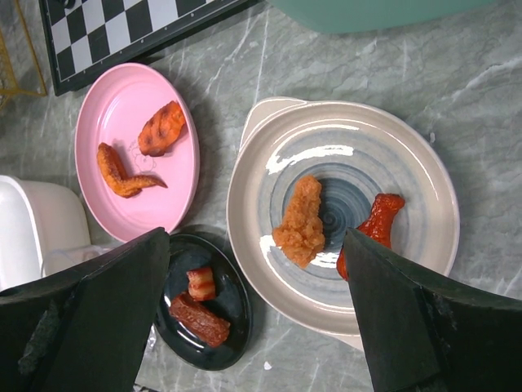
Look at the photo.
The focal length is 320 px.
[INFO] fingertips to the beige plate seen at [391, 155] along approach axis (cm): 9.3
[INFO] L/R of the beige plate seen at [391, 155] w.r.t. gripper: right
